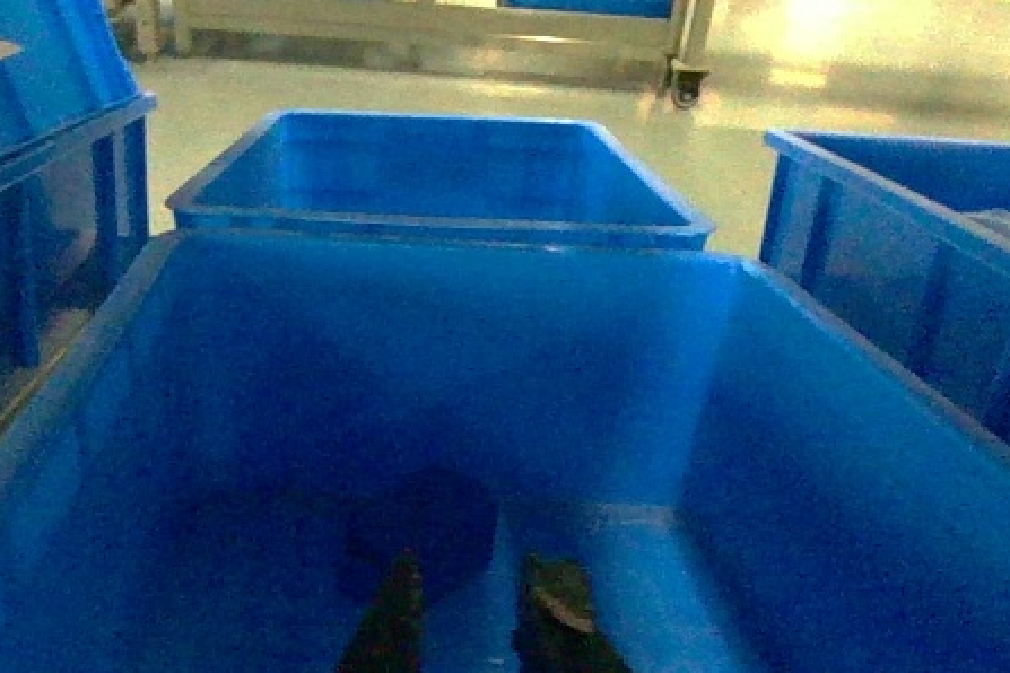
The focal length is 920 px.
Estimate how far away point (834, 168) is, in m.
0.725
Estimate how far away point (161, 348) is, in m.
0.418
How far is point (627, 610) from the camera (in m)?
0.457
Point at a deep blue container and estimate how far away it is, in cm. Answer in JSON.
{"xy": [301, 175], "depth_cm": 88.7}
